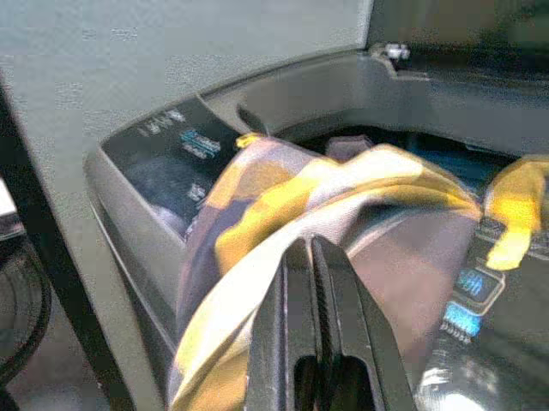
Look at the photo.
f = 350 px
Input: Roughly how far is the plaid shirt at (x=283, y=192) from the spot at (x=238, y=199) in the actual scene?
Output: 1.1 inches
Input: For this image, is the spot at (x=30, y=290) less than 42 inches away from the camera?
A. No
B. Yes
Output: B. Yes
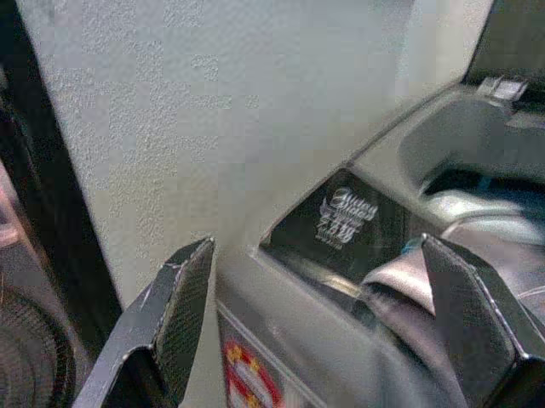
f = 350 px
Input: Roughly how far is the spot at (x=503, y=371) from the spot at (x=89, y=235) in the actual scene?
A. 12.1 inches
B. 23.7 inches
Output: A. 12.1 inches
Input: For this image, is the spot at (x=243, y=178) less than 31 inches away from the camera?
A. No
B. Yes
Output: B. Yes
